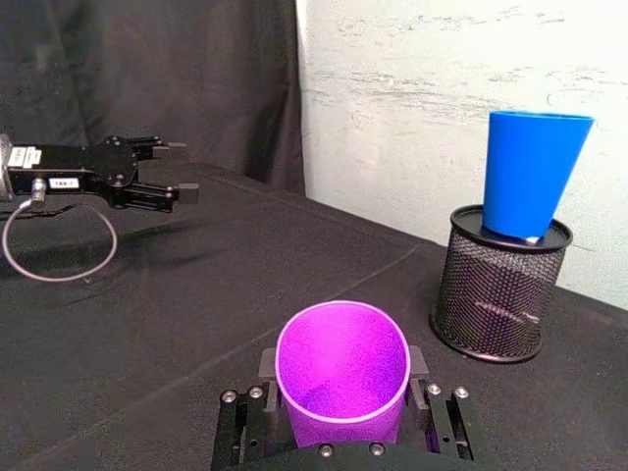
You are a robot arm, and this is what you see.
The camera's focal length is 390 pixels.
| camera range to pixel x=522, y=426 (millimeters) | 236 |
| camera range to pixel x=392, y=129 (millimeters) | 821 |
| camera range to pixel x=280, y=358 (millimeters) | 152 |
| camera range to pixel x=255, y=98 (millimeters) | 913 |
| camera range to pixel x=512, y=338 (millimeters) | 281 |
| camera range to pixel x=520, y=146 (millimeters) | 245 |
